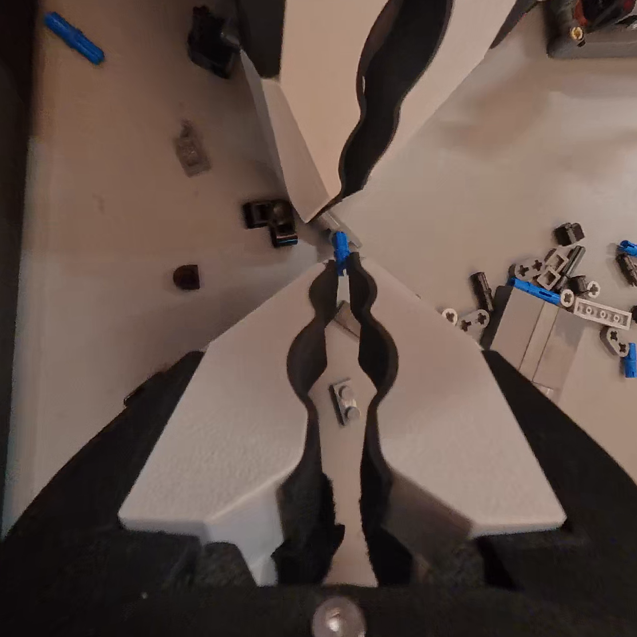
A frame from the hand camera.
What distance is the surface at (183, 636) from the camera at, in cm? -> 5.0 centimeters
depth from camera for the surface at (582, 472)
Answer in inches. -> 2.7 inches
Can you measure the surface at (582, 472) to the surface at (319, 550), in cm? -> 12.4 centimeters
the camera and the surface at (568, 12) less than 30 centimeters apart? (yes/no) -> yes
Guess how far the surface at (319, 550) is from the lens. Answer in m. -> 0.170 meters
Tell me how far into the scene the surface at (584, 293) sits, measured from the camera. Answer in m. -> 0.190 meters
